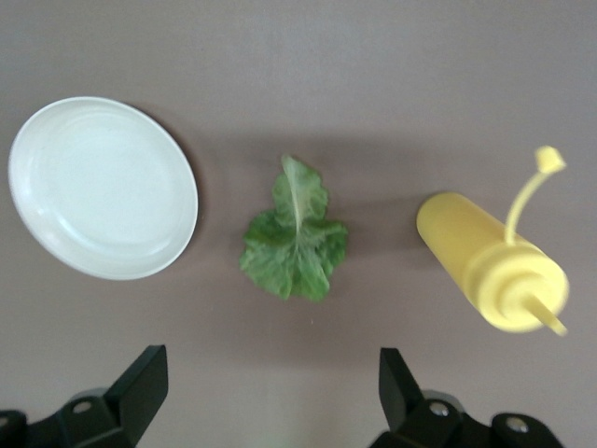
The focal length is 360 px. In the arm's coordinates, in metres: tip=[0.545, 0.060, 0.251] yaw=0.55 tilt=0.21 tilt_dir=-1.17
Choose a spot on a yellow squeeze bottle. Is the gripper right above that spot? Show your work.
Yellow squeeze bottle: at (515, 285)
Going straight down, the gripper lands at: (295, 210)
Gap right in the image ≈ 0.156 m
Gap up in the image ≈ -0.010 m
Image right, in the arm's axes = (cos(yaw), sin(yaw)) = (cos(0.55), sin(0.55)) = (0.853, 0.523)
Image up, in the arm's axes = (-sin(yaw), cos(yaw)) = (-0.523, 0.853)
Move = gap right × image right + gap up × image up = 0.156 × (0.853, 0.523) + (-0.010) × (-0.523, 0.853) = (0.138, 0.073) m
Goal = tip + move = (0.545, 0.060) + (0.138, 0.073) = (0.683, 0.133) m
Distance to move = √(0.138² + 0.073²) = 0.156 m
Lined up (within 0.02 m)? 0.156 ≥ 0.02, so no
